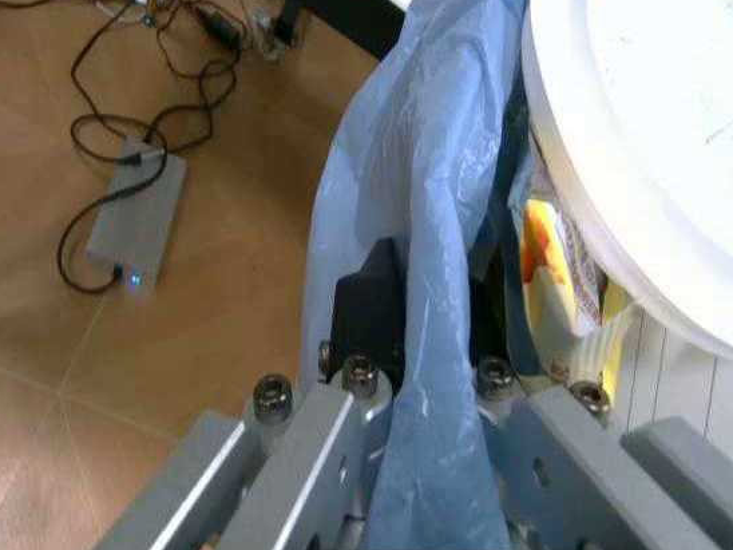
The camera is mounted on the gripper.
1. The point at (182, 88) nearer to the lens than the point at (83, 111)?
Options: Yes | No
No
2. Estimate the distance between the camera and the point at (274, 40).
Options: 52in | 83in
52in
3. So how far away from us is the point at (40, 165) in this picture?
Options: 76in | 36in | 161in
36in
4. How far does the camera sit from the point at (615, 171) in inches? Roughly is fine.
3in
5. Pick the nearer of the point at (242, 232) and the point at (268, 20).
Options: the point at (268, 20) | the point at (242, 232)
the point at (242, 232)
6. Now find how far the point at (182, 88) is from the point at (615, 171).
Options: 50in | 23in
50in
